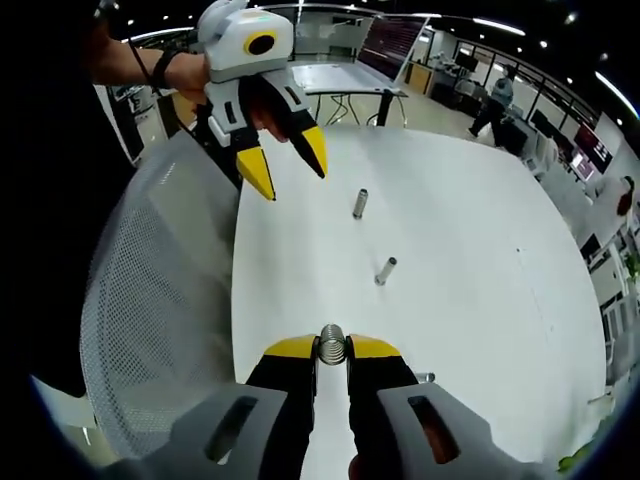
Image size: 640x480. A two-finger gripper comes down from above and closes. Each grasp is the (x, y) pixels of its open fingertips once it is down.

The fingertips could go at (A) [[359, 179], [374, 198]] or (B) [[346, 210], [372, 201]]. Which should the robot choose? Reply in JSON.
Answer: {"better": "B", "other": "misses"}

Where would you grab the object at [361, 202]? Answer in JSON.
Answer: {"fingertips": [[350, 203], [371, 208]]}

